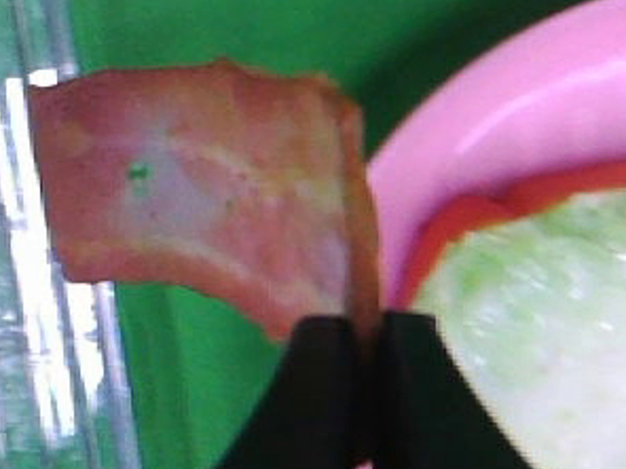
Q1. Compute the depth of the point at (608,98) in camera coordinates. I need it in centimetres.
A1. Measured from the camera, the point at (608,98) is 26.2 centimetres away.

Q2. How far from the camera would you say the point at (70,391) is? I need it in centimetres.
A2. Seen from the camera, the point at (70,391) lies at a depth of 27.7 centimetres.

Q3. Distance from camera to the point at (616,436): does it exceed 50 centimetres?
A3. No

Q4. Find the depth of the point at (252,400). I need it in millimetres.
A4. From the lens, the point at (252,400) is about 284 millimetres away.

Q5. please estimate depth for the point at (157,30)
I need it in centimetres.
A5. The point at (157,30) appears at a camera distance of 25.8 centimetres.

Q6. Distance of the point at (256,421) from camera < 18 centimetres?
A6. Yes

